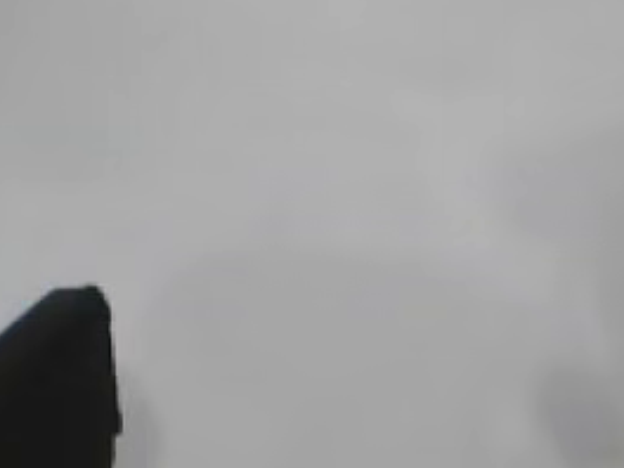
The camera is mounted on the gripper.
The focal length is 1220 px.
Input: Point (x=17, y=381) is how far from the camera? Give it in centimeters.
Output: Somewhere near 10.2 centimeters.
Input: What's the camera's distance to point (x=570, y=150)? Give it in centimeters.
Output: About 36.8 centimeters from the camera.
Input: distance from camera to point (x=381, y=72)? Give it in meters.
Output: Looks like 0.345 meters.
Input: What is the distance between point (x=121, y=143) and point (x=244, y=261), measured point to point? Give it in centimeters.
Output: Approximately 4.2 centimeters.
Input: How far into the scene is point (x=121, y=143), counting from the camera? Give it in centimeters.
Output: The depth is 30.3 centimeters.
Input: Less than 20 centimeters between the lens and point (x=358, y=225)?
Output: no
